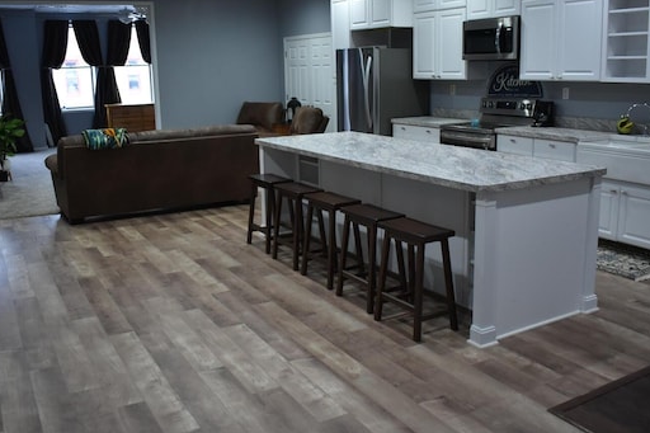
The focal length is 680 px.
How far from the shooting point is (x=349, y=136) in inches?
221

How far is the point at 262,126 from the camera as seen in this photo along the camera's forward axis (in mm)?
10425

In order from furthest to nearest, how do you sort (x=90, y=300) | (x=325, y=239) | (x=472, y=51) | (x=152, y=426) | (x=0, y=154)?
(x=0, y=154) > (x=472, y=51) > (x=325, y=239) > (x=90, y=300) > (x=152, y=426)

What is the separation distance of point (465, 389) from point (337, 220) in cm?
233

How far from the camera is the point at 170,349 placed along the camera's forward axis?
3.57 meters

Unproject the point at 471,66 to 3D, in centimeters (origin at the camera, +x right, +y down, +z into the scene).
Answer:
(148, -152, 685)

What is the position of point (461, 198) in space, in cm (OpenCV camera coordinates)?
(77, -10, 386)

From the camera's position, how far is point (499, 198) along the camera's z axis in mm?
3416

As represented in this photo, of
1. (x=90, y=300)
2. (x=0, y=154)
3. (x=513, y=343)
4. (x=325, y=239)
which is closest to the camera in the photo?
(x=513, y=343)

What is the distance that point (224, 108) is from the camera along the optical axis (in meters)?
10.9

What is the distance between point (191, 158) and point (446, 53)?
112 inches

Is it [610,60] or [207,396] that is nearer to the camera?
[207,396]

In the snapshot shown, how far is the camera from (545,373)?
3.22 meters

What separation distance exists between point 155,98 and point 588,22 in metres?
6.71

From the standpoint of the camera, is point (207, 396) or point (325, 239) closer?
point (207, 396)

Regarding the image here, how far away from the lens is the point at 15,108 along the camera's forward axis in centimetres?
1214

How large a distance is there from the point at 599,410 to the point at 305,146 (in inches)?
113

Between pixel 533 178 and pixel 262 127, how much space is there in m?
7.33

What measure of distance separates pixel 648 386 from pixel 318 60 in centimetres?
759

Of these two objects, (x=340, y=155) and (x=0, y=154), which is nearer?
(x=340, y=155)

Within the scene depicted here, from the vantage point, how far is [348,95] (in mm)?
7993

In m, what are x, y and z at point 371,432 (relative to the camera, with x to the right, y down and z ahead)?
(0.18, 0.86, 2.73)

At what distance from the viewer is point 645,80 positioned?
16.8 feet
